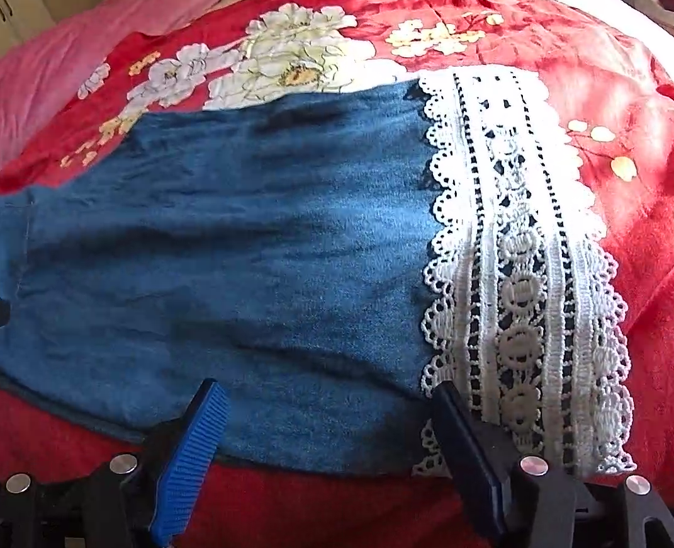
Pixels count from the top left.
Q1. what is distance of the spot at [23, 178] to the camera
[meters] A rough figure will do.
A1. It's roughly 0.41 meters from the lens.

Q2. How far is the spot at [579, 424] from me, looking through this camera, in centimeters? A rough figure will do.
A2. Close to 9 centimeters.

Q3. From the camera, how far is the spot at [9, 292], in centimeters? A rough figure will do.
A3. I'd estimate 23 centimeters.

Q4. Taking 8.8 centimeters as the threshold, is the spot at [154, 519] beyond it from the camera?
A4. no

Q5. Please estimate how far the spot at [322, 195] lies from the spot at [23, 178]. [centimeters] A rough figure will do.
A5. Close to 50 centimeters.

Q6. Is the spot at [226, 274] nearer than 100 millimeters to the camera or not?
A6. no

